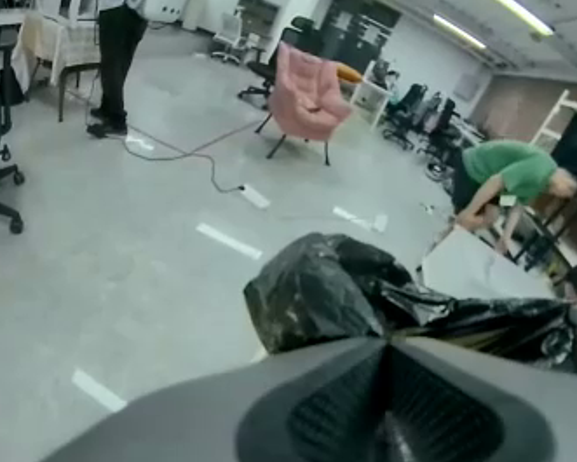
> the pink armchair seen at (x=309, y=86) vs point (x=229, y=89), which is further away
point (x=229, y=89)
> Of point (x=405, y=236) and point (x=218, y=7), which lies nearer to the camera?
point (x=405, y=236)
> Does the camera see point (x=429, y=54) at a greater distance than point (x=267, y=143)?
yes
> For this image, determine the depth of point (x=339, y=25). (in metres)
4.49 m
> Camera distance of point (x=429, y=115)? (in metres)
3.83 m
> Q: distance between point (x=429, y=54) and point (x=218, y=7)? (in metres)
4.33 m
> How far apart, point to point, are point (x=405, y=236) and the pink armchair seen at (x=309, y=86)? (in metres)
1.68 m
